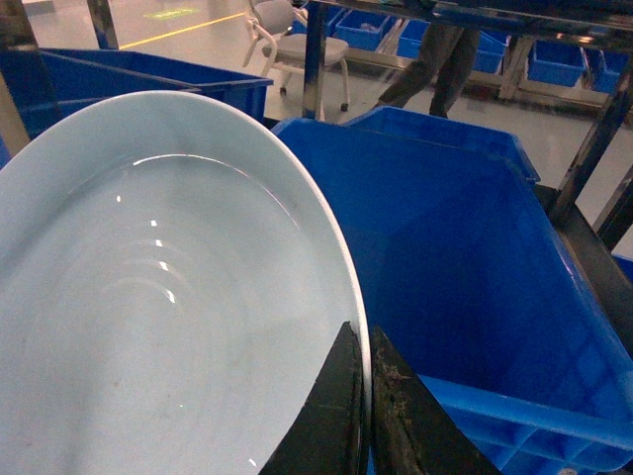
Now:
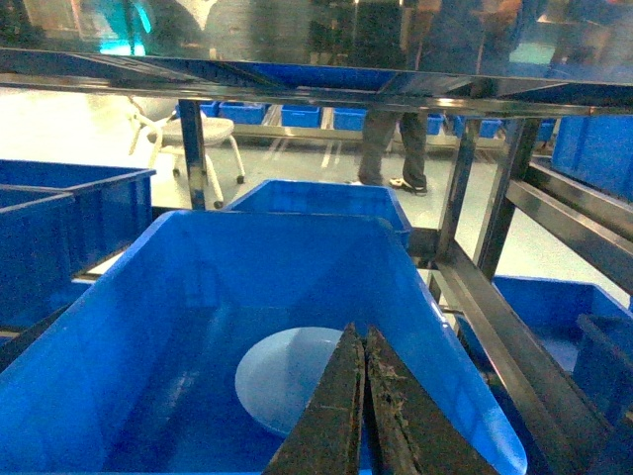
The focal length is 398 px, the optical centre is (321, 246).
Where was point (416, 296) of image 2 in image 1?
[544, 243]
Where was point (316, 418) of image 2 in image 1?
on the gripper
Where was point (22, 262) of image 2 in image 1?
hidden
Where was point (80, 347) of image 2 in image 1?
hidden
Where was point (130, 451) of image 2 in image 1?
hidden
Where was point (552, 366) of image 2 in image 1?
out of view
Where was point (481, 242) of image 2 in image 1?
[606, 212]
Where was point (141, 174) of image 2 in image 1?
[259, 82]
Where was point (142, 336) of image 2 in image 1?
hidden
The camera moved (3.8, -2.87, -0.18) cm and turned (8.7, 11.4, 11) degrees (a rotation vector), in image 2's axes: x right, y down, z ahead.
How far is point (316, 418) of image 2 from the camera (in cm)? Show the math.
Match in image 1: it moves with the camera, so can't triangulate
Depth by eye ≈ 6.8 cm
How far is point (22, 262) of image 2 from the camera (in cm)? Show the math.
Match in image 1: hidden, so can't triangulate
Depth by eye ≈ 63.0 cm
